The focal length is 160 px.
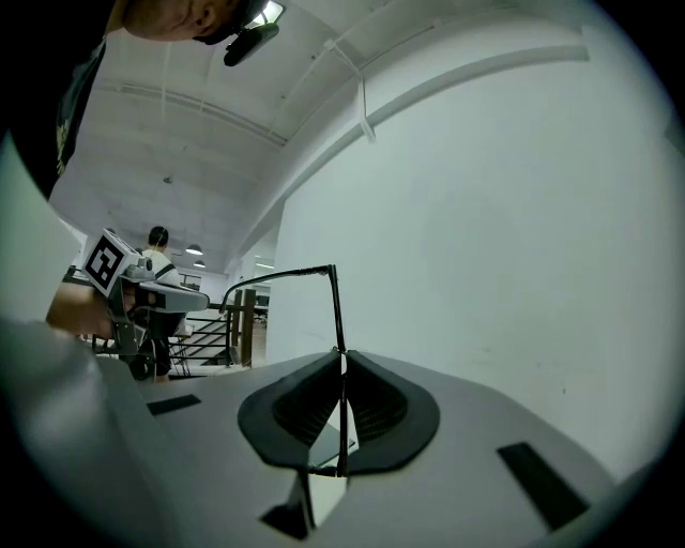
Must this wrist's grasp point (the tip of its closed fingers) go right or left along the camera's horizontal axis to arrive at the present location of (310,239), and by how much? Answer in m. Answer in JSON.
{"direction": "left", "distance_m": 0.188}

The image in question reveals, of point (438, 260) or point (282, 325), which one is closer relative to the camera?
point (438, 260)

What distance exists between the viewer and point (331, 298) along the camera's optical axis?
0.701m

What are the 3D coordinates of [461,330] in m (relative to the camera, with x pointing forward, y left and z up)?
(0.332, -0.286, -0.140)

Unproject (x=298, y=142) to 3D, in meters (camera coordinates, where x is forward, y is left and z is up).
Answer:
(1.613, 0.560, 1.578)

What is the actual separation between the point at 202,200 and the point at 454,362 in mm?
5290

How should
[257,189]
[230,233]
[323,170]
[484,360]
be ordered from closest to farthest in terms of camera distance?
[484,360]
[323,170]
[257,189]
[230,233]

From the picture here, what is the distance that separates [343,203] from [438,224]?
48.3 cm

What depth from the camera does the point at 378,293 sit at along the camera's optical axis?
0.531 metres

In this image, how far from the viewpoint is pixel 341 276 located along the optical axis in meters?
0.675

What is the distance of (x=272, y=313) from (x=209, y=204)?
429.8 cm

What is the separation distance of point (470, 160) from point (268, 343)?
1.587 meters

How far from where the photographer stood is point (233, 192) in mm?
3143

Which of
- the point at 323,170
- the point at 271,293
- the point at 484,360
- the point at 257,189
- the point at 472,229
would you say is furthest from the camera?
the point at 257,189

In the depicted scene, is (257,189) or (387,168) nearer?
(387,168)

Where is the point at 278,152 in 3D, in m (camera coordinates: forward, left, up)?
(2.233, 1.095, 2.017)

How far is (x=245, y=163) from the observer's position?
244.6cm

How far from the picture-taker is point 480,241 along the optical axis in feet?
1.092

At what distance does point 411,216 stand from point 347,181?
458mm

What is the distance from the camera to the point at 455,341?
0.336m

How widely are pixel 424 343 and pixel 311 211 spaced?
0.936 meters

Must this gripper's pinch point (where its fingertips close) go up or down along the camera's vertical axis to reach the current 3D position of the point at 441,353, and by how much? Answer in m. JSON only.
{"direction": "down", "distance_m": 0.154}

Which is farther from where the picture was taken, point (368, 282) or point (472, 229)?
point (368, 282)

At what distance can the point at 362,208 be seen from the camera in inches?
25.94

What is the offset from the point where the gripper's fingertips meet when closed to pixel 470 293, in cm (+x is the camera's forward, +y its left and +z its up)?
(22.8, -31.4, 0.2)

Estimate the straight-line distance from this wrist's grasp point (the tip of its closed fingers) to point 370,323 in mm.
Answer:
450

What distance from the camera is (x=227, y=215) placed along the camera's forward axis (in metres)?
3.904
